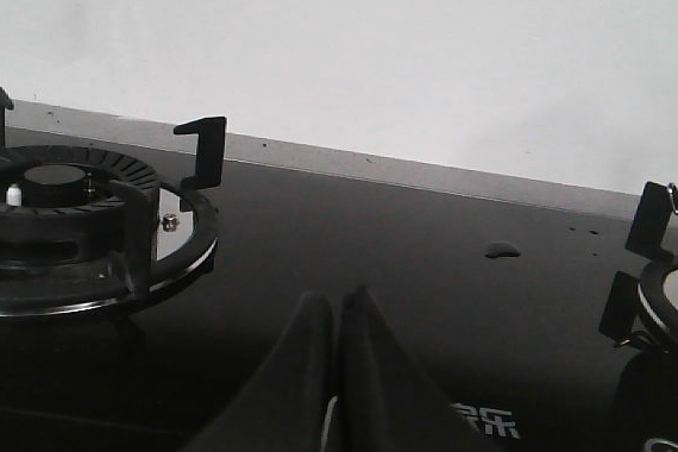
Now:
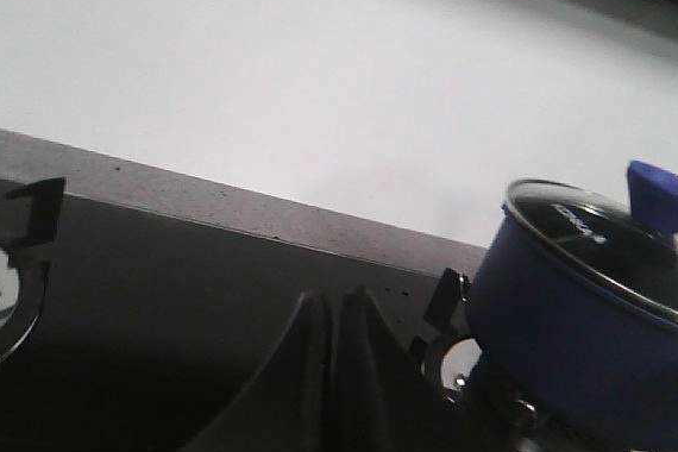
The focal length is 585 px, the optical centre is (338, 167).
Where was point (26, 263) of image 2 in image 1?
[198, 200]
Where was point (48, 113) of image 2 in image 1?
[197, 98]
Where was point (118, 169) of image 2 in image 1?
[265, 145]
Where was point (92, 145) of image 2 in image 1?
[238, 127]
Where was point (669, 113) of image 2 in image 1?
out of view
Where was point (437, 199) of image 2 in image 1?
[604, 147]
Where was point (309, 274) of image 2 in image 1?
[478, 218]
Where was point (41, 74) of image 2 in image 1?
[188, 59]
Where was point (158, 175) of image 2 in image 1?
[304, 148]
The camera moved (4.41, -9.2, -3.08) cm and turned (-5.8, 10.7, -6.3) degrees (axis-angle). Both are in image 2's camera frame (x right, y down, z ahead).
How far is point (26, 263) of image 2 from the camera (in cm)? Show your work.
In image 1: (198, 200)
Lens distortion: small
Corrected for the turn = (198, 200) rotated by (5.8, -10.7, 6.3) degrees = (76, 118)
Disparity in y = 118 - 263 = -145 px
Pixels from centre = 118 - 167 = -49 px
Depth = (focal length * move down - pixels from centre * move ahead) / disparity = (585 * (-9.2) - (-49) * (-3.08)) / (-145) = (-5382 - 150.92) / (-145) = -5532.92 / (-145) = 38.2 cm
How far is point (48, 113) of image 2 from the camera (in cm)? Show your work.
In image 1: (197, 98)
Lens distortion: small
Corrected for the turn = (197, 98) rotated by (5.8, -10.7, 6.3) degrees = (83, 8)
Disparity in y = 8 - 113 = -105 px
Pixels from centre = 8 - 167 = -159 px
Depth = (focal length * move down - pixels from centre * move ahead) / disparity = (585 * (-9.2) - (-159) * (-3.08)) / (-105) = (-5382 - 489.72) / (-105) = -5871.72 / (-105) = 55.9 cm
